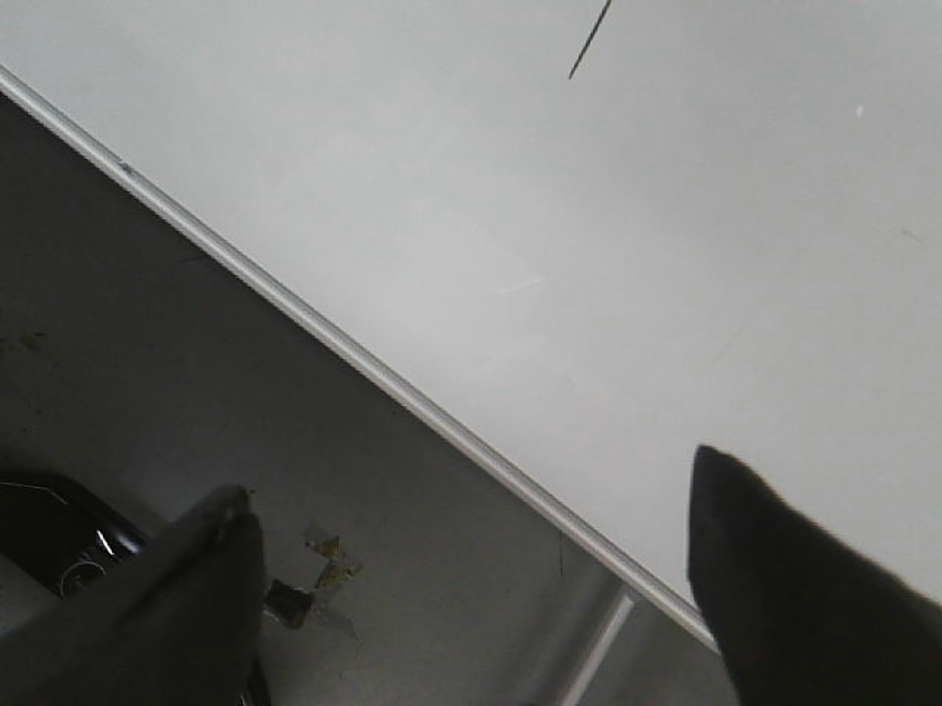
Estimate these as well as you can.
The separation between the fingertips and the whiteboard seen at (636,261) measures 0.266 m.
